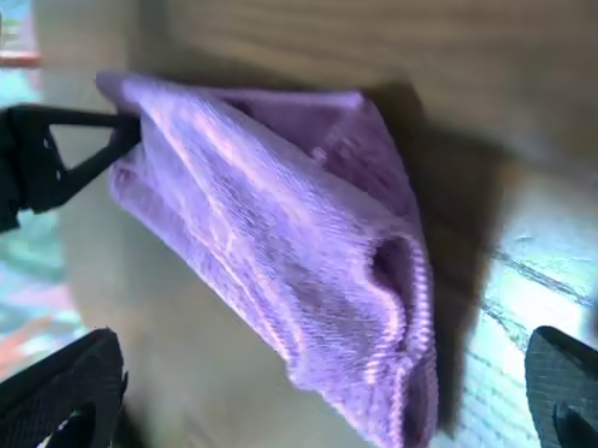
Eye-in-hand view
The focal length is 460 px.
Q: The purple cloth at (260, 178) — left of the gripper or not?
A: yes
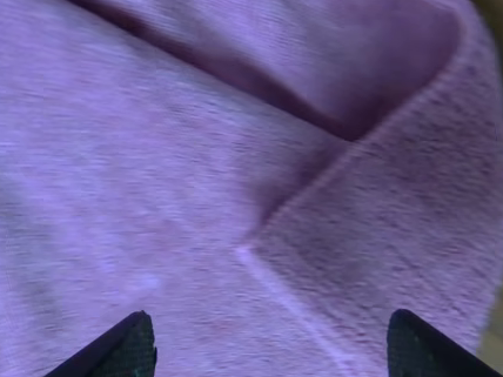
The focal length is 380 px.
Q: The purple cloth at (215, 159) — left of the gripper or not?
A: yes
